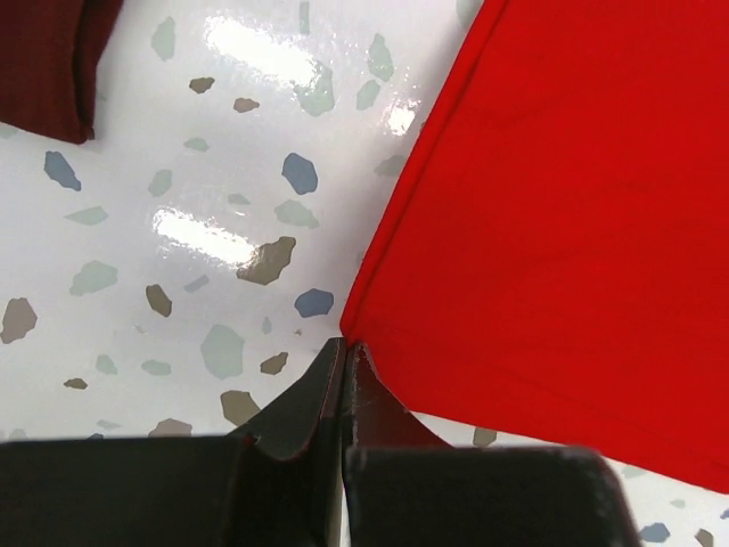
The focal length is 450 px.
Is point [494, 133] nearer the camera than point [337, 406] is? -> No.
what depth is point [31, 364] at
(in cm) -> About 17.8 centimetres.
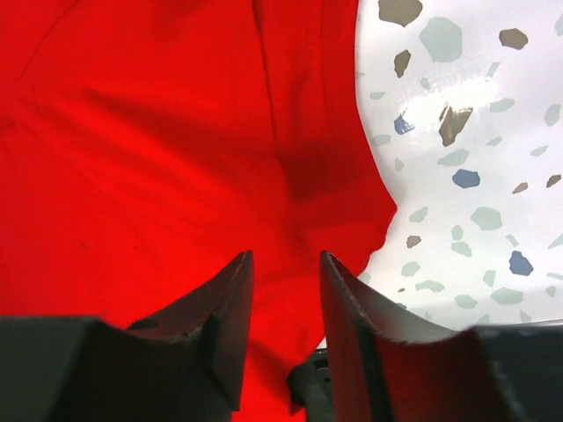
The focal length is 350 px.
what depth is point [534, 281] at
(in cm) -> About 22.9 centimetres.
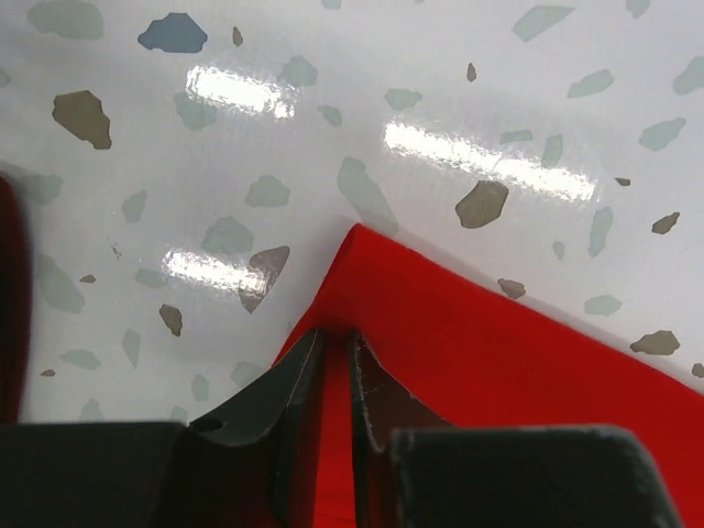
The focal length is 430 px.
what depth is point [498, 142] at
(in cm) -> About 14.0 centimetres.
